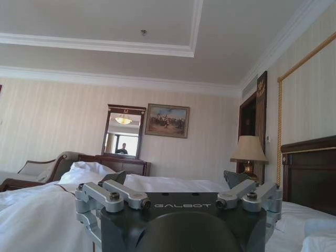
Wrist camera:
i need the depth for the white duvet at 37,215 About 1.2 feet.
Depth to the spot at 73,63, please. About 12.2 feet.
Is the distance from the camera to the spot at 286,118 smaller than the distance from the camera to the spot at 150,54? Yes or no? Yes.
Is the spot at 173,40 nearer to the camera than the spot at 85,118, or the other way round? The spot at 173,40.
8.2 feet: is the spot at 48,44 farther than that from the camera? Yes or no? Yes.
